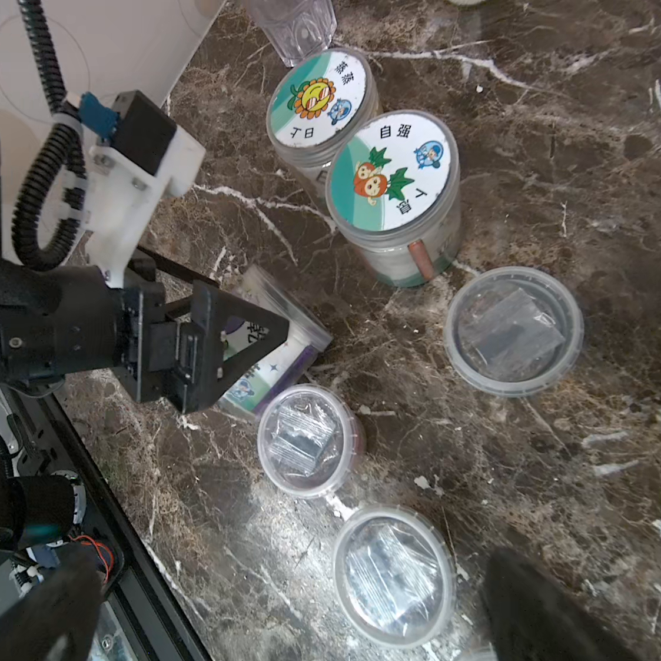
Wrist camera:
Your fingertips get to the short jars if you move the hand 5.8 centimetres to the right, 12.1 centimetres down and 8.3 centimetres forward.
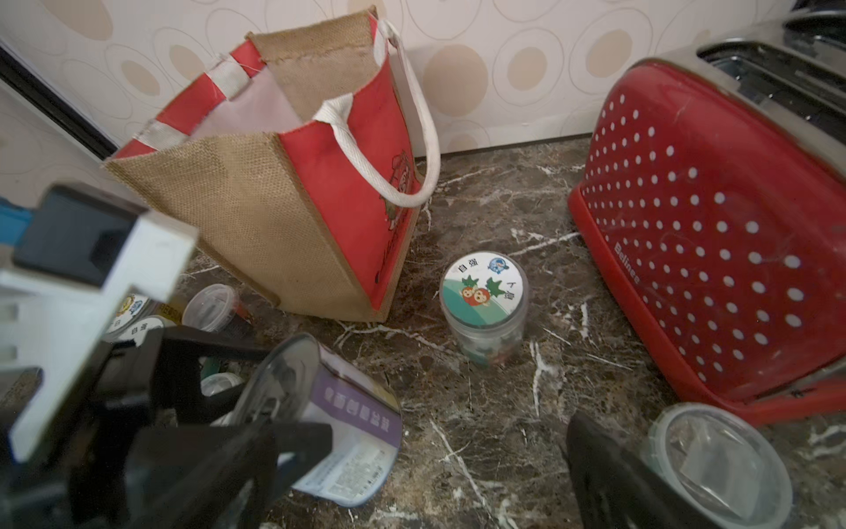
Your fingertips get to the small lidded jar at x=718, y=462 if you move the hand 19.6 centimetres to the right, 11.0 centimetres down and 5.9 centimetres forward.
